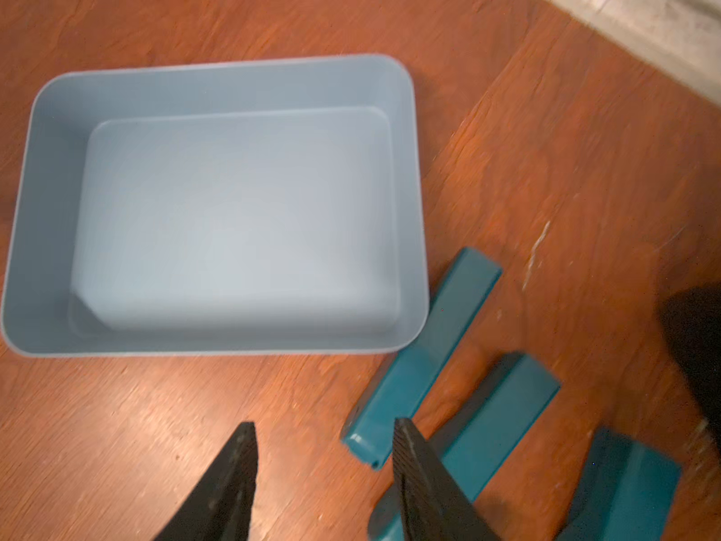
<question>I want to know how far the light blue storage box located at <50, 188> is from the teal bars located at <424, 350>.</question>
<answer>They're about 28.1 centimetres apart.</answer>
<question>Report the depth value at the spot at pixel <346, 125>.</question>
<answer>Depth: 24.3 centimetres.</answer>
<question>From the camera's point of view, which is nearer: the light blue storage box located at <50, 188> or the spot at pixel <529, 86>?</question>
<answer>Pretty sure it's the light blue storage box located at <50, 188>.</answer>
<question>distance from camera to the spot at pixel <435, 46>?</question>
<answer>Depth: 25.9 centimetres.</answer>
